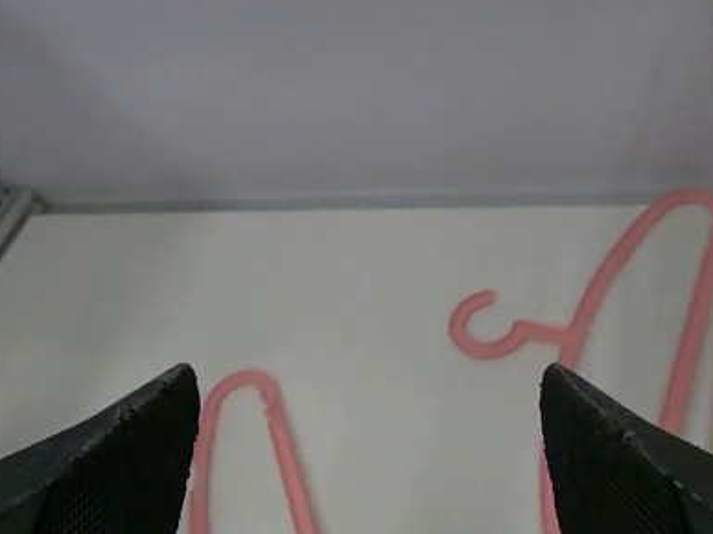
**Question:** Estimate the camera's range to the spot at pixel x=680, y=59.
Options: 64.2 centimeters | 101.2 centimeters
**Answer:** 64.2 centimeters

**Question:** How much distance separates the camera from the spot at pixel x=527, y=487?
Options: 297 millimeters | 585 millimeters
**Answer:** 585 millimeters

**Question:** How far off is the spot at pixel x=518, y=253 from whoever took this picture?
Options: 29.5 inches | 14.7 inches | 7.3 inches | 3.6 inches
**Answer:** 29.5 inches

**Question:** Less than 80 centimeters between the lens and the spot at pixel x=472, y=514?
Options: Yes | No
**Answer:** Yes

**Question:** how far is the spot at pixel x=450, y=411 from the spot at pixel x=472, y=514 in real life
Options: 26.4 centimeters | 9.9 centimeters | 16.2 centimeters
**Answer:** 9.9 centimeters

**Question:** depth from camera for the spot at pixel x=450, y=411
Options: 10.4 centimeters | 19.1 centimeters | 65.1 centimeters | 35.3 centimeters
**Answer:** 65.1 centimeters

